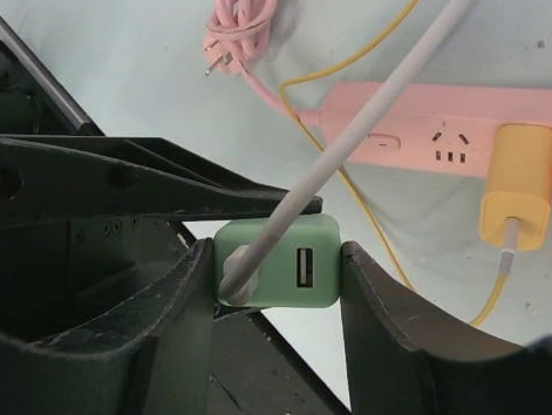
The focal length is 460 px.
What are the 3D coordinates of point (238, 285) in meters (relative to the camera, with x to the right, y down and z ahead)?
(-0.011, 0.022, 0.130)

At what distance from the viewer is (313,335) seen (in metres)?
0.32

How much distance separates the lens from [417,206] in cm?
28.1

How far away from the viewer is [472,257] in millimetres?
269

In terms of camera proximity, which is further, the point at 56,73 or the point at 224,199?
the point at 56,73

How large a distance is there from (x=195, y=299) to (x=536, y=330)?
0.761 feet

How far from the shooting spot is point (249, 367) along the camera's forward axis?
0.35 m

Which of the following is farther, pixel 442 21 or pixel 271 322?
pixel 271 322

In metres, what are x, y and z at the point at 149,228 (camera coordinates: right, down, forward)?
(-0.105, 0.016, 0.380)

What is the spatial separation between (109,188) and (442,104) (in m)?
0.17

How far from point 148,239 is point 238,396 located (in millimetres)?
144

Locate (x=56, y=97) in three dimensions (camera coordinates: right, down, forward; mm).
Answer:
(-206, -103, 425)

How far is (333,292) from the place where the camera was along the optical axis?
0.14 m

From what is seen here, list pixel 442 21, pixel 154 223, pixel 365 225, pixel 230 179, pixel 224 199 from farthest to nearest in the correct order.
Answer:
pixel 154 223 → pixel 365 225 → pixel 442 21 → pixel 230 179 → pixel 224 199

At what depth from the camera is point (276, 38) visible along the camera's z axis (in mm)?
317

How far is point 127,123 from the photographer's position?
392mm

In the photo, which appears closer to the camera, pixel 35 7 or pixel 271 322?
pixel 271 322

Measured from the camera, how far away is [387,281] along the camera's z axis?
103 mm

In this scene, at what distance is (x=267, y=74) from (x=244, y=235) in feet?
0.69

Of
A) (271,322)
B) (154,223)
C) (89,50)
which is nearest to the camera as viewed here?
(271,322)

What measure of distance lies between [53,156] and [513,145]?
0.19m

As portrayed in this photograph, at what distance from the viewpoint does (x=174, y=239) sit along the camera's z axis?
0.37 metres
